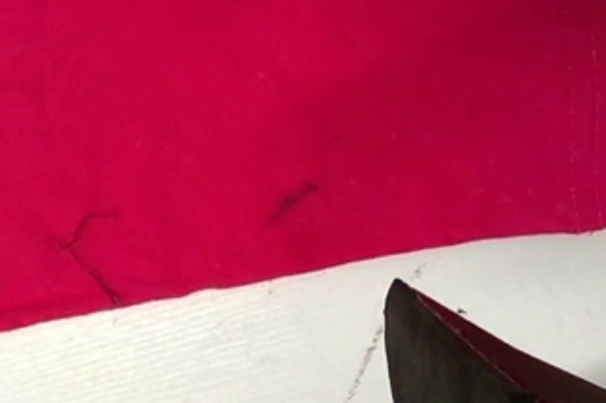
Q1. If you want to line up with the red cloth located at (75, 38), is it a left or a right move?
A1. Left.

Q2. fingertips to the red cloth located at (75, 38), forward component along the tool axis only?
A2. 12.4 centimeters.

